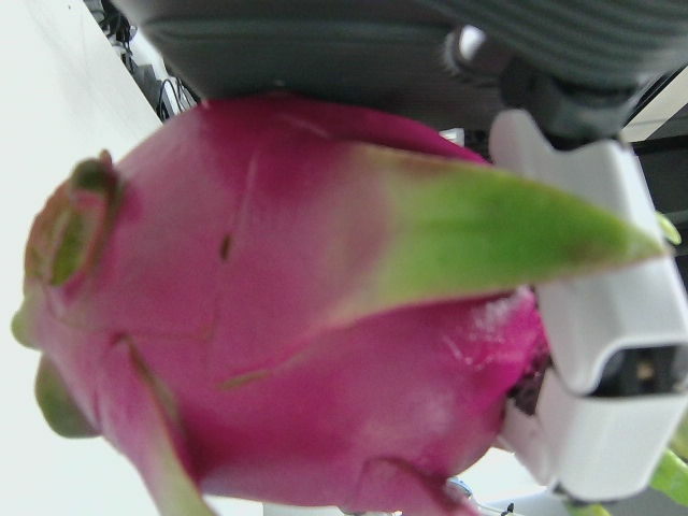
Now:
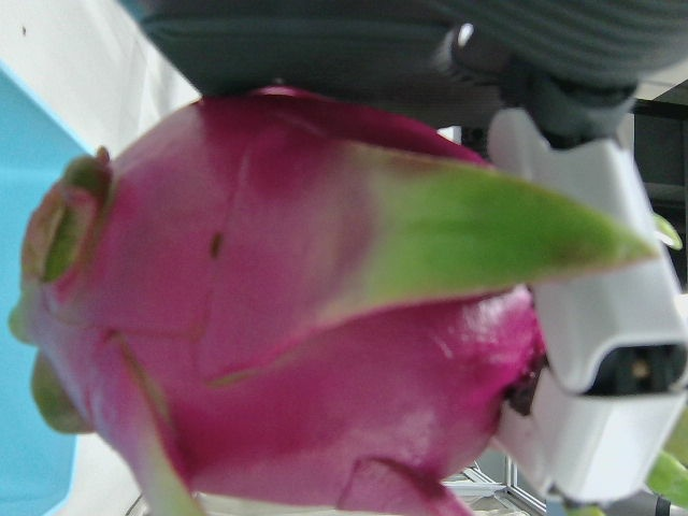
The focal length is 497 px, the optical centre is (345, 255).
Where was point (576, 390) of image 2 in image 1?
moved
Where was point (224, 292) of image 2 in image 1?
moved
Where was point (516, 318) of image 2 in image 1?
moved
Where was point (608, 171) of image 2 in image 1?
moved
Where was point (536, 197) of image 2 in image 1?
moved
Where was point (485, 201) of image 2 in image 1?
moved
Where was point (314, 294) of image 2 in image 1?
moved
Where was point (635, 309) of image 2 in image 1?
moved
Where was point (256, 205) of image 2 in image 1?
moved
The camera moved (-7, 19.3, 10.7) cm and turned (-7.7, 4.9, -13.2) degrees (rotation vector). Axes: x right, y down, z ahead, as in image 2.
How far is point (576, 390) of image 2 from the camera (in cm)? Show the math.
In image 1: it moved, so can't triangulate
Depth ≈ 7.3 cm
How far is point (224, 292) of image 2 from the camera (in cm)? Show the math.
In image 1: it moved, so can't triangulate
Depth ≈ 7.9 cm
